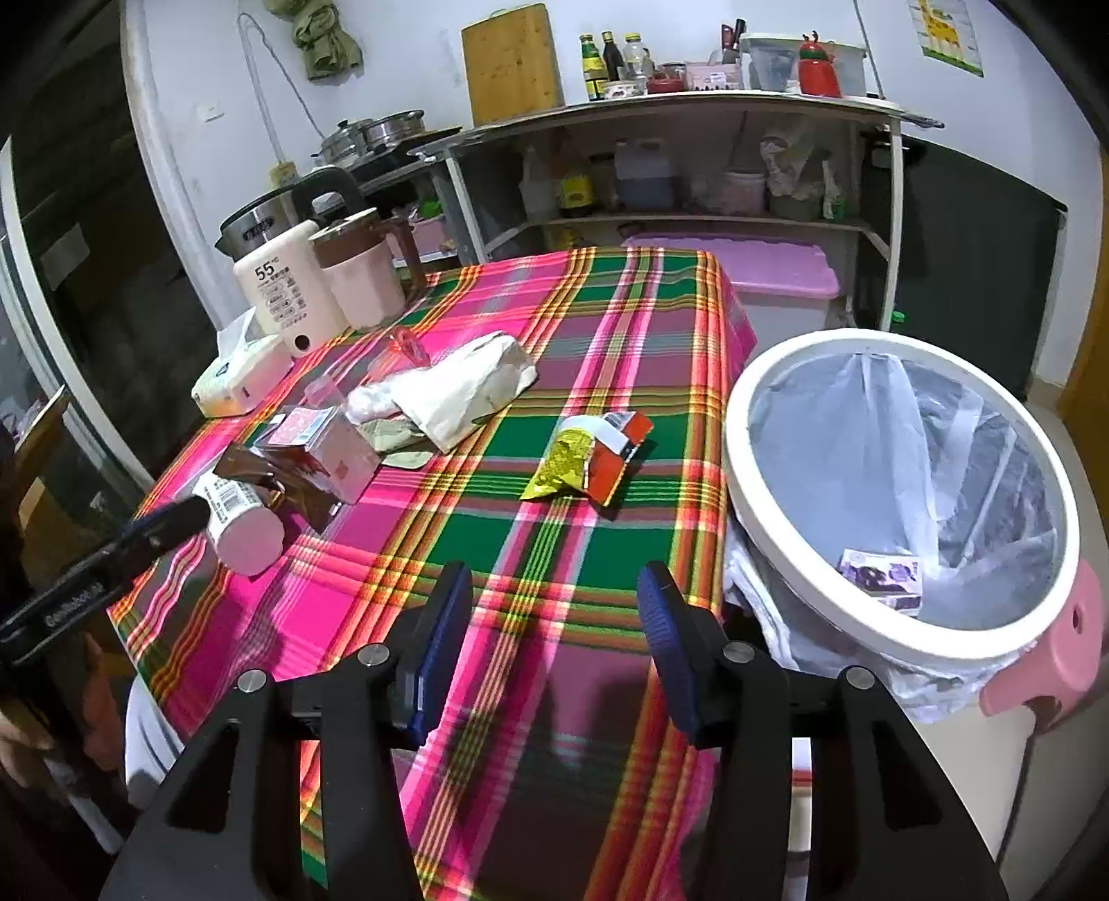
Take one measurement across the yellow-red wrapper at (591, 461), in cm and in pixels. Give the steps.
Real size ≈ 3.8 cm
Endpoints: (549, 441), (624, 477)
Apparent size = sqrt((624 - 549)^2 + (477 - 441)^2) = 83 px
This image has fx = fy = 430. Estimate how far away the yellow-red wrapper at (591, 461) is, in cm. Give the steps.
Distance from the camera = focal length * real size / apparent size = 430 * 3.8 / 83 = 19.7 cm
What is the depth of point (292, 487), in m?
0.219
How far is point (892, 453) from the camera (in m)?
0.261
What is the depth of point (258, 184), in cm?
93.6
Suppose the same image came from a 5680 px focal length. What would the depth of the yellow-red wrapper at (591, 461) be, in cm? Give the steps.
Distance from the camera = focal length * real size / apparent size = 5680 * 3.8 / 83 = 260.0 cm
